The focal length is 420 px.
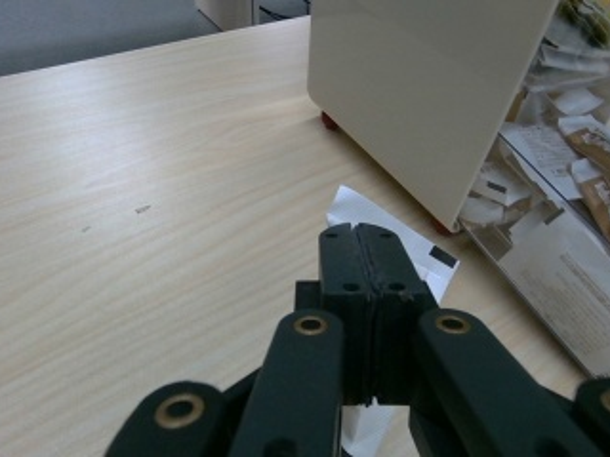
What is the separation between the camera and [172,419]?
0.180 ft

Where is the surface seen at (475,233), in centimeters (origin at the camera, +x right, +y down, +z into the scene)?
(9.2, 0.3, 21.8)

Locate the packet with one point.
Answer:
[351,206]

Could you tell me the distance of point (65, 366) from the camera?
19.0 cm

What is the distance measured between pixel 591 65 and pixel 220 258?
0.646ft

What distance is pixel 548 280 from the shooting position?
0.611 ft

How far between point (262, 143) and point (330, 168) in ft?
0.18

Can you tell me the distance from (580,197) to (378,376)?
7.15 inches

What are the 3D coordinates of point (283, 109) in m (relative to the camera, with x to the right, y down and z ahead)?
(-0.017, -0.095, 0.332)

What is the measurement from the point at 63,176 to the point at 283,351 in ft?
0.85

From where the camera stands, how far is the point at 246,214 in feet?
0.84

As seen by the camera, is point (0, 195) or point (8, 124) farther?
point (8, 124)

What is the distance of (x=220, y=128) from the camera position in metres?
0.31

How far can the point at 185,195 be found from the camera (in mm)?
264

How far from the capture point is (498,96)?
171 millimetres

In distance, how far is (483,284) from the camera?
22.8 cm

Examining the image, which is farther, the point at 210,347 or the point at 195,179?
the point at 195,179

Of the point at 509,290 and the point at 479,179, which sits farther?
the point at 509,290
